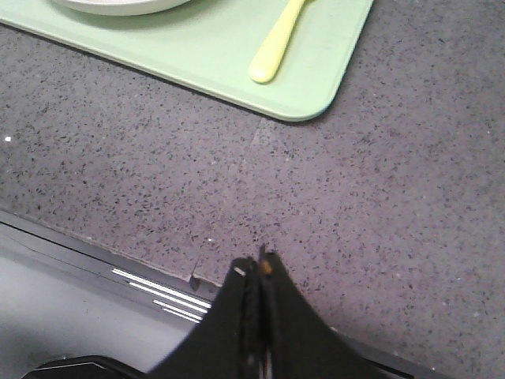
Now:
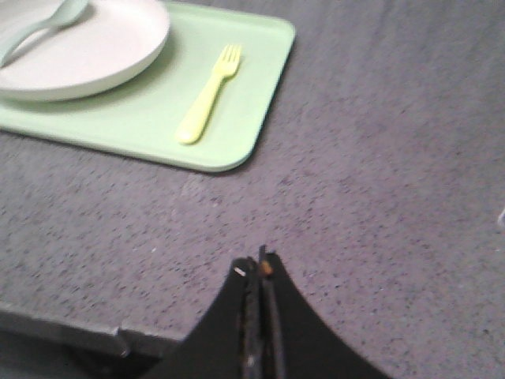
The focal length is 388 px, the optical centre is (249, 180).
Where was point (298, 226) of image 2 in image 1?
[376, 195]
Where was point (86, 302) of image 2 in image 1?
[160, 245]
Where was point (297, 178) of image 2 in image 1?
[380, 137]
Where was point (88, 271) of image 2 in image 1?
[161, 214]
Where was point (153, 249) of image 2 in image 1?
[224, 200]
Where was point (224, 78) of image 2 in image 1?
[306, 0]
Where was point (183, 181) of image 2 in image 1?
[255, 126]
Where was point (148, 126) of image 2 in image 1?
[220, 55]
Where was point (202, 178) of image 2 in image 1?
[275, 126]
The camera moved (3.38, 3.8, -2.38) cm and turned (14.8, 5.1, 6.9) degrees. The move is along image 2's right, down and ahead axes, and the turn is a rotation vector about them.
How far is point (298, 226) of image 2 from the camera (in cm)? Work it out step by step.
In image 1: (376, 195)
Lens distortion: small
Without the rotation = (376, 195) rotated by (-14.8, -5.1, -6.9) degrees = (350, 283)
Parallax in y = 283 - 226 = 57 px
Pixels from centre = 283 - 180 = 103 px
Depth = (focal length × move down - pixels from centre × move ahead) / parallax = (388 × 3.8 - 103 × (-2.38)) / 57 = (1474.4 - (-245.14)) / 57 = 1719.54 / 57 = 30.2 cm
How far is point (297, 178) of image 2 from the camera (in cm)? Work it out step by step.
In image 1: (380, 137)
Lens distortion: small
Without the rotation = (380, 137) rotated by (-14.8, -5.1, -6.9) degrees = (343, 224)
Parallax in x = 343 - 297 = 46 px
Pixels from centre = 343 - 249 = 94 px
Depth = (focal length × move right - pixels from centre × move ahead) / parallax = (388 × 3.38 - 94 × (-2.38)) / 46 = (1311.44 - (-223.72)) / 46 = 1535.16 / 46 = 33.4 cm
